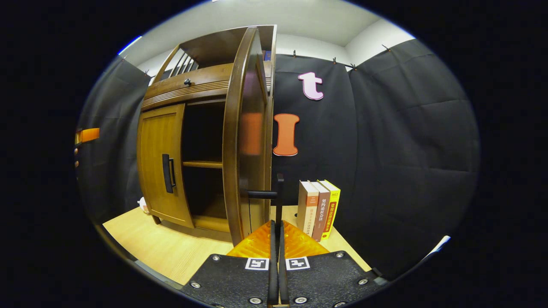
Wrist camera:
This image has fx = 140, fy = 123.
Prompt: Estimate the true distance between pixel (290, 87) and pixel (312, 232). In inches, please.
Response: 42.8 inches

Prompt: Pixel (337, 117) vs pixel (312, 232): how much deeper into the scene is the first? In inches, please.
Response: 18.4 inches

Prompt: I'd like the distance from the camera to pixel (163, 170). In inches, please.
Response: 14.3 inches

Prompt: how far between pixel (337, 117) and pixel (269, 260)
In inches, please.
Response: 44.0 inches

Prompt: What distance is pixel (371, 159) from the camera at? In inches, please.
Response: 33.2 inches

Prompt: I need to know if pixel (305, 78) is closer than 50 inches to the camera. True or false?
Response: True

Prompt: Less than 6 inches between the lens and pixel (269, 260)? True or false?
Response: True

